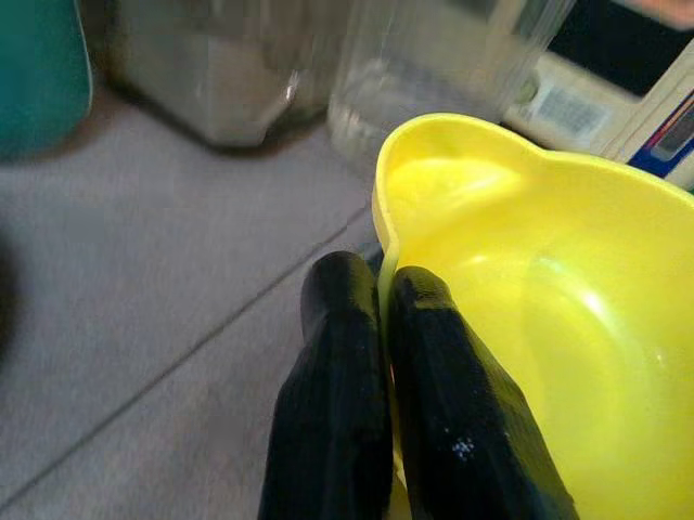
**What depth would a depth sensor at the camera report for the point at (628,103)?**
20.9 centimetres

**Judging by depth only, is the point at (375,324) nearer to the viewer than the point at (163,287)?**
yes

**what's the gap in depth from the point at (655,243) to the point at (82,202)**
4.2 centimetres

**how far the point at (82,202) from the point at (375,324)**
16.4 centimetres

